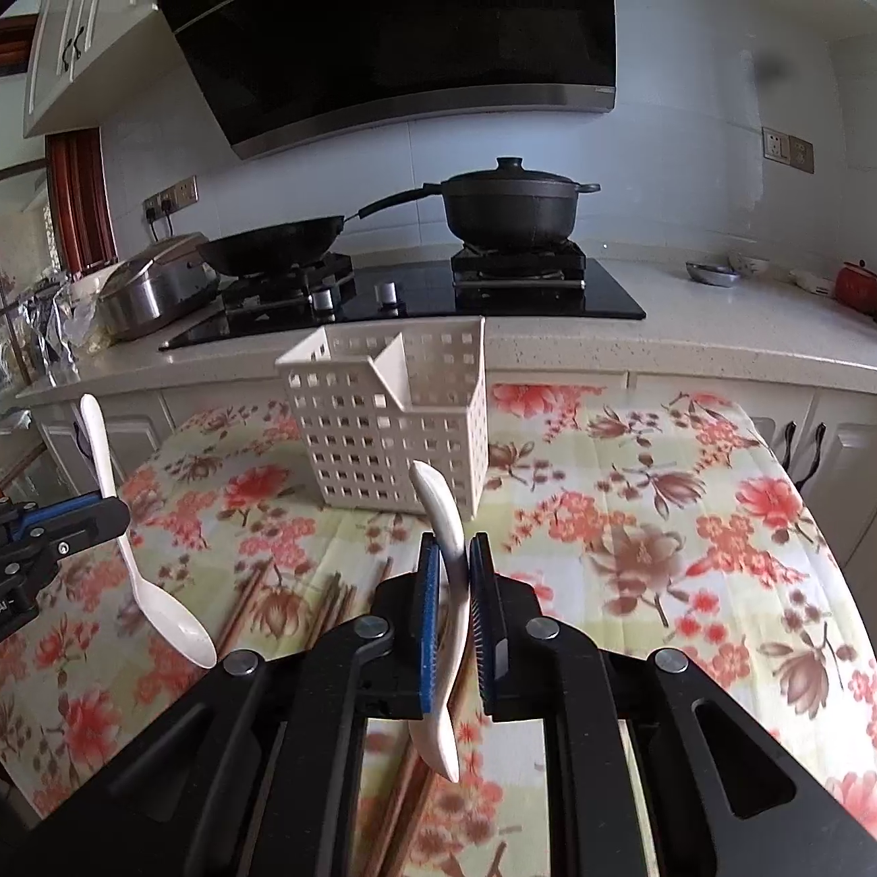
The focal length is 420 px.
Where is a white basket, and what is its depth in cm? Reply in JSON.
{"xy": [380, 397], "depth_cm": 29.5}
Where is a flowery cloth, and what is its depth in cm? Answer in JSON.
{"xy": [654, 528], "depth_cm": 31.1}
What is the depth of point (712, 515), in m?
0.310
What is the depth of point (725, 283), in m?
0.637
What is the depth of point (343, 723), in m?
0.054
